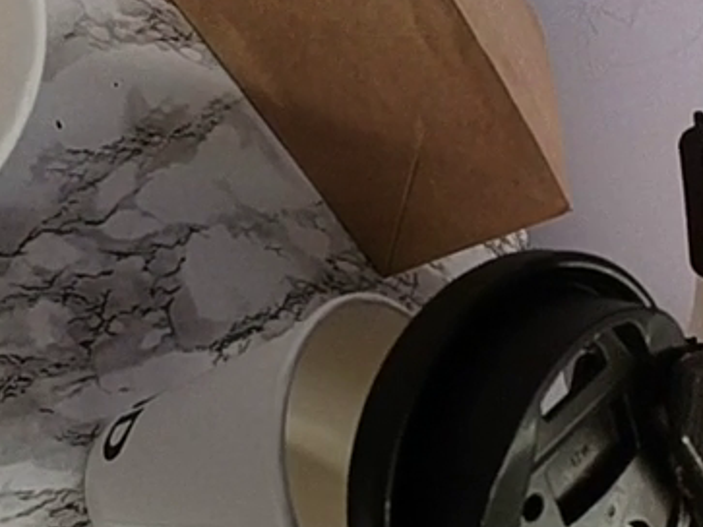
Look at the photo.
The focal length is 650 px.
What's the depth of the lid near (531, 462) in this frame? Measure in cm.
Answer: About 9.4 cm from the camera.
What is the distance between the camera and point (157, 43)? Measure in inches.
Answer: That's 11.5 in.
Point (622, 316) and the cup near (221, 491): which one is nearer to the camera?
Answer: Point (622, 316) is the nearer one.
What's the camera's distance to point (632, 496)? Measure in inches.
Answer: Roughly 4.4 in from the viewpoint.
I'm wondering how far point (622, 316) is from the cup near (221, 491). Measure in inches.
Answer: Looks like 3.7 in.
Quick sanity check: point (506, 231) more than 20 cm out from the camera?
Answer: Yes.
